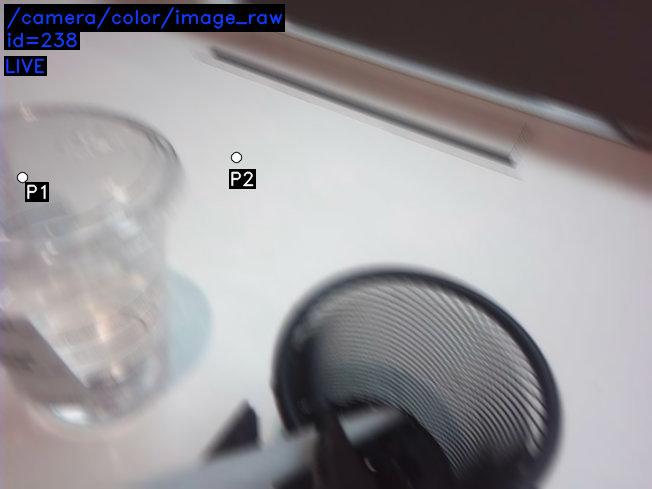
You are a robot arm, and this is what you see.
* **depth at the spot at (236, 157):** 0.40 metres
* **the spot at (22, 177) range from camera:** 0.15 metres
